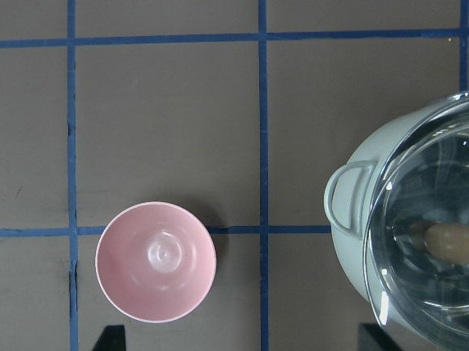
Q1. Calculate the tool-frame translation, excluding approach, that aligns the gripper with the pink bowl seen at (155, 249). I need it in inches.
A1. Left by 3.1 in, down by 1.6 in.

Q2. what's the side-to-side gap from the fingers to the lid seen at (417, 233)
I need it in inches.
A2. Right by 8.5 in.

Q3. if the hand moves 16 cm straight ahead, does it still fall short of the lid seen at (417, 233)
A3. Yes.

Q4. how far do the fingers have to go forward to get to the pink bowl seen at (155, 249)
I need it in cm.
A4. 30.5 cm.

